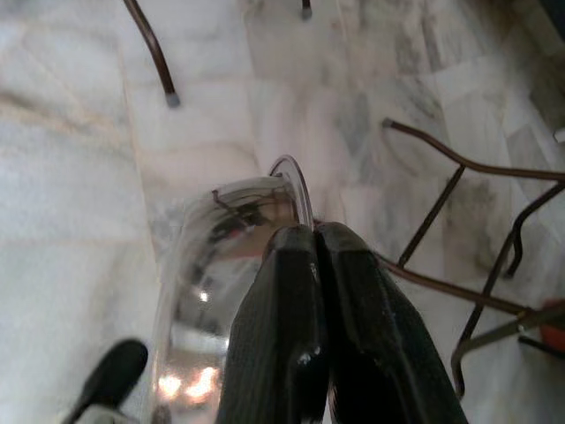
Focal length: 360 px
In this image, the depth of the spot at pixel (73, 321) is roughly 58 cm.
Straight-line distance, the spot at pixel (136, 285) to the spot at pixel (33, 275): 16 cm.
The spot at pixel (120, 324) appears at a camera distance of 61 cm.
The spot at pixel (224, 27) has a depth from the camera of 84 cm.
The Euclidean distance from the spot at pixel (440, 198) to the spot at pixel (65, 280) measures 77 cm.
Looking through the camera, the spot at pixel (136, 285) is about 64 cm away.
